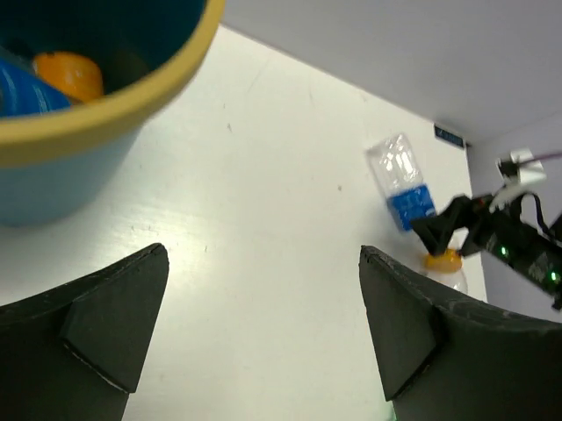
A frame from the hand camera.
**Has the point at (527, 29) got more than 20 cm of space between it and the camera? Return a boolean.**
true

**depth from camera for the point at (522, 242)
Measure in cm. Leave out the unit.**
41.8

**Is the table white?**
Yes, the table surface is white.

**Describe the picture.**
Two black gripper fingers hover over a white table with a tan-rimmed bin at the upper left and clear items with blue and orange parts near a black mechanical device on the right.

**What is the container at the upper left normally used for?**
It is normally used for holding or collecting items.

